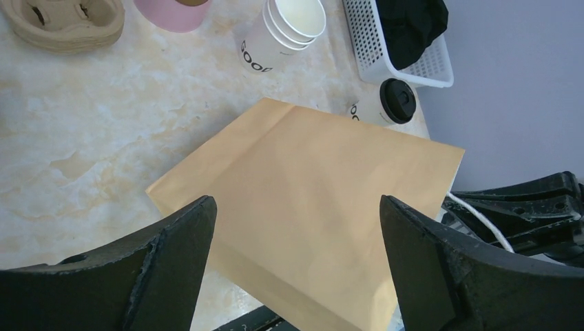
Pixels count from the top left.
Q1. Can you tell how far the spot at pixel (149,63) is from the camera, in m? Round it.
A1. I'd say 0.42 m.

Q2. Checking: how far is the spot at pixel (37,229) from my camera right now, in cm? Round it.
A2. I'd say 31 cm.

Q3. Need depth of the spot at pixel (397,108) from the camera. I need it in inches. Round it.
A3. Its depth is about 21 in.

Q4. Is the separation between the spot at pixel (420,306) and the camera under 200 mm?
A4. Yes

